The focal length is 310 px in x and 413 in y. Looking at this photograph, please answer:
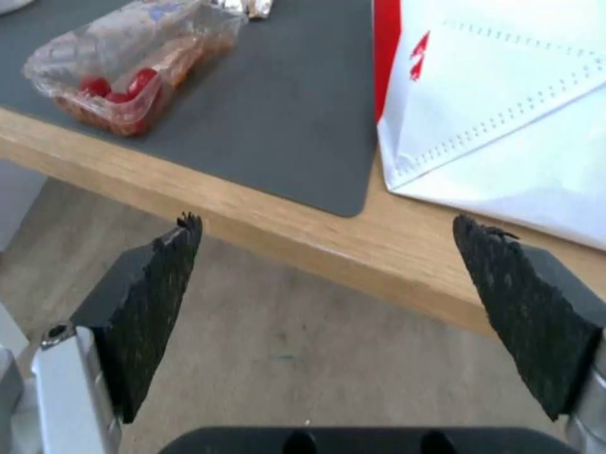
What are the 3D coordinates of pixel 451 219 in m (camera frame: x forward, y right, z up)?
(0.241, 0.115, 0.005)

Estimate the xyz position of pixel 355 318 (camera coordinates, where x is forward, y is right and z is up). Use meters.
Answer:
(1.098, 0.180, -0.244)

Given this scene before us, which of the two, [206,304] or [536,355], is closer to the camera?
[536,355]

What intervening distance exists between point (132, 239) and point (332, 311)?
2.656 ft

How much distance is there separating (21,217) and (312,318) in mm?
1197

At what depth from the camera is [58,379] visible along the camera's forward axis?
61mm

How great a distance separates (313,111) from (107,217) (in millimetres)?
1266

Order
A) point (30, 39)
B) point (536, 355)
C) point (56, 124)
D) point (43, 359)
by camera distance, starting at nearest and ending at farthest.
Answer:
1. point (43, 359)
2. point (536, 355)
3. point (56, 124)
4. point (30, 39)

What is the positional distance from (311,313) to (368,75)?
2.685ft

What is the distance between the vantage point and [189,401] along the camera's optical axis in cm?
89.0

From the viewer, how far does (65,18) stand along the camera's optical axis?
0.39 m

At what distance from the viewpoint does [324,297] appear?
1.14m

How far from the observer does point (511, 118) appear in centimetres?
19.5

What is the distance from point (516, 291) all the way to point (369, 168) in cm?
18.4

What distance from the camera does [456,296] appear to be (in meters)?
0.20

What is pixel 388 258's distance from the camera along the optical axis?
21.9cm

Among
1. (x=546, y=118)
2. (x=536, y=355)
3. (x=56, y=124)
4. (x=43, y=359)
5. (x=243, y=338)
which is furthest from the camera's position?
(x=243, y=338)

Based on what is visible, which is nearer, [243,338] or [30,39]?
[30,39]

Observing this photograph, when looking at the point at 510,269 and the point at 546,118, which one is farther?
the point at 546,118

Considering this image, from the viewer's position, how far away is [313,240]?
0.22m

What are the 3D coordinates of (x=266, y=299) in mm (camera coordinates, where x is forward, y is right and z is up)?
(1105, -136, -194)

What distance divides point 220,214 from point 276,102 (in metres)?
0.13

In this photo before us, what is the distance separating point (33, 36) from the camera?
1.169 feet
